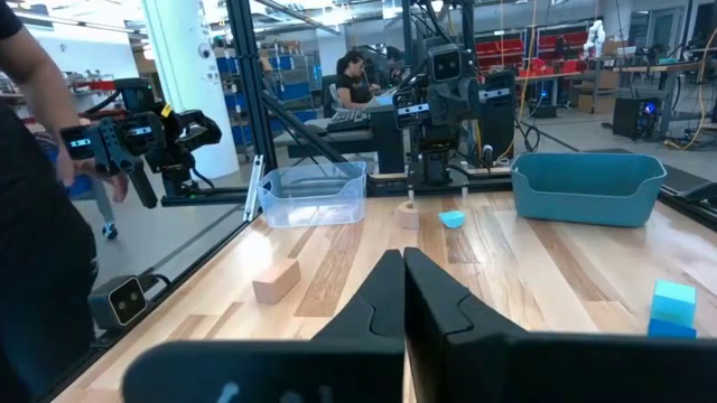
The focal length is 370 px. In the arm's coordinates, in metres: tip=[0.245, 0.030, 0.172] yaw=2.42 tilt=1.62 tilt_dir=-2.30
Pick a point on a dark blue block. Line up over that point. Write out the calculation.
Dark blue block: at (658, 326)
Where the gripper would land: below the image
Error right in the image ≈ 0.235 m
Error up in the image ≈ 0.175 m
Image right, in the arm's axes = (cos(yaw), sin(yaw)) = (cos(2.42), sin(2.42)) = (-0.751, 0.661)
Image up, in the arm's axes = (-sin(yaw), cos(yaw)) = (-0.661, -0.751)
Move = error right × image right + error up × image up = 0.235 × (-0.751, 0.661) + 0.175 × (-0.661, -0.751) = (-0.292, 0.024) m
New position = tip + move = (0.245, 0.030) + (-0.292, 0.024) = (-0.047, 0.054) m
Length of the move = √((-0.292)² + 0.024²) = 0.293 m
Already lined up (within 0.02 m)? 0.293 ≥ 0.02, so no
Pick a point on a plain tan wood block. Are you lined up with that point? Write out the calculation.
Plain tan wood block: at (280, 278)
Where the gripper would land: below the image
Error right in the image ≈ -0.126 m
Error up in the image ≈ 0.296 m
Image right, in the arm's axes = (cos(yaw), sin(yaw)) = (cos(2.42), sin(2.42)) = (-0.751, 0.661)
Image up, in the arm's axes = (-sin(yaw), cos(yaw)) = (-0.661, -0.751)
Move = error right × image right + error up × image up = -0.126 × (-0.751, 0.661) + 0.296 × (-0.661, -0.751) = (-0.101, -0.306) m
New position = tip + move = (0.245, 0.030) + (-0.101, -0.306) = (0.144, -0.276) m
Length of the move = √((-0.101)² + (-0.306)²) = 0.322 m
Lined up (within 0.02 m)? 0.322 ≥ 0.02, so no
